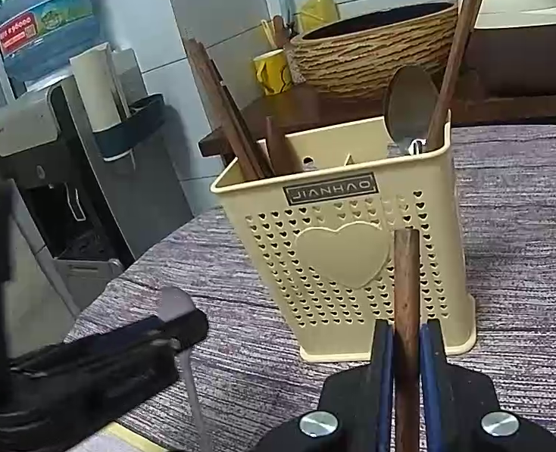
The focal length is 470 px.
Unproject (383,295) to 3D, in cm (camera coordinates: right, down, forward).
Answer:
(6.7, 4.5, 29.3)

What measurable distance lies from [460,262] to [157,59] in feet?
3.218

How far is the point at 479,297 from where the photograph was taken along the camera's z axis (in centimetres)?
33.5

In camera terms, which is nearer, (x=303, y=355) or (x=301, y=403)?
(x=301, y=403)

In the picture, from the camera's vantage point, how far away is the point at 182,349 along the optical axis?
245mm

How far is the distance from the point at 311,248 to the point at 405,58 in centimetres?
63.2

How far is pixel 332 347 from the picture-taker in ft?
1.106

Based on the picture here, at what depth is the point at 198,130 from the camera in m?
1.112

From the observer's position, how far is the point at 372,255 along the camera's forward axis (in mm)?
273

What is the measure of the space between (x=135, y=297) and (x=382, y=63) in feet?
1.922

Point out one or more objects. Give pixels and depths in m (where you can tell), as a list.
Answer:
- brown wooden chopstick (405, 409): 0.112 m
- water dispenser (48, 151)
- woven basket (373, 45): 0.782 m

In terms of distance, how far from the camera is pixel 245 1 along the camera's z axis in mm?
1184

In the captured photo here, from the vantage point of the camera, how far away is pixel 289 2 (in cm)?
122.5

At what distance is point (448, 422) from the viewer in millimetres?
72

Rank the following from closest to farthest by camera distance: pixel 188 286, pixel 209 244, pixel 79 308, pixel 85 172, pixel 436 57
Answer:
pixel 188 286 < pixel 209 244 < pixel 436 57 < pixel 85 172 < pixel 79 308

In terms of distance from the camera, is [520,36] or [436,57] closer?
[520,36]

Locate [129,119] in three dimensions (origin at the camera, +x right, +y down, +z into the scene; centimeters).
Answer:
(-32.7, -22.0, 95.0)

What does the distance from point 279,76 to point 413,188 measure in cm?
103.1
